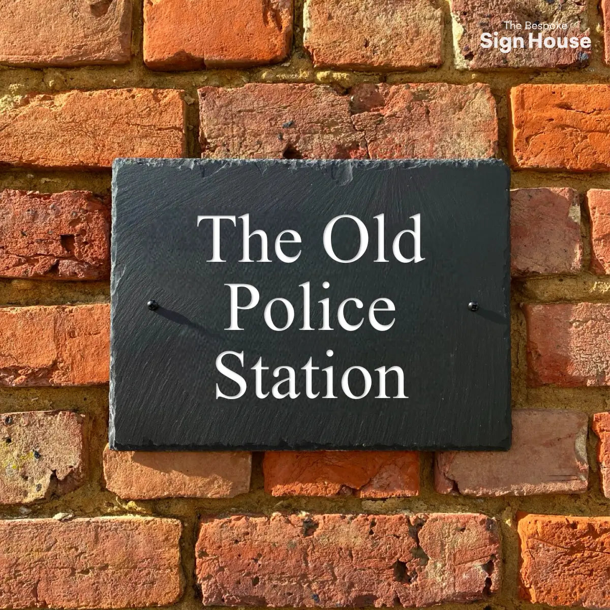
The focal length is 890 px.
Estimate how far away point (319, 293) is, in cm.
64.7
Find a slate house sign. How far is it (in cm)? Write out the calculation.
Pixel: (311, 305)
Edges: (113, 302), (506, 305)
Apparent span = √((506 − 113)² + (305 − 302)²) = 393 px
Actual span ≈ 28.5 cm
Depth = focal length × actual span / apparent span = 890 × 28.5 / 393 = 64.5 cm
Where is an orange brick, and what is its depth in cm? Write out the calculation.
Pixel: (348, 559)
Edges: (197, 561), (500, 557)
Apparent span = √((500 − 197)² + (561 − 557)²) = 303 px
Actual span ≈ 22.1 cm
Depth = focal length × actual span / apparent span = 890 × 22.1 / 303 = 64.9 cm
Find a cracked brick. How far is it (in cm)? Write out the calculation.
Pixel: (348, 122)
Edges: (202, 122), (494, 122)
Apparent span = 494 − 202 = 292 px
Actual span ≈ 22.0 cm
Depth = focal length × actual span / apparent span = 890 × 22.0 / 292 = 67.1 cm
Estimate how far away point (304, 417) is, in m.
0.644
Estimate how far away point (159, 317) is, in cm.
64.6
